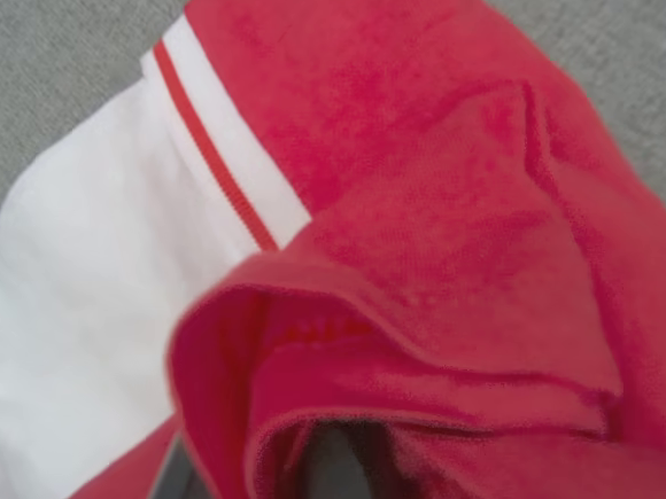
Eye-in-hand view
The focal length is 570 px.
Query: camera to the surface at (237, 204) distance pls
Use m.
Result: approximately 0.112 metres
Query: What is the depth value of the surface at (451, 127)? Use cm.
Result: approximately 9.5 centimetres
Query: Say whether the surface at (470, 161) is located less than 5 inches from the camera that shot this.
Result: yes
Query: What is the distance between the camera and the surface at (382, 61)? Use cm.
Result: approximately 10.4 centimetres
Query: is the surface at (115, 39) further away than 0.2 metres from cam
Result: no
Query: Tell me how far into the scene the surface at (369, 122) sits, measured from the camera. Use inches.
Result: approximately 4.1 inches
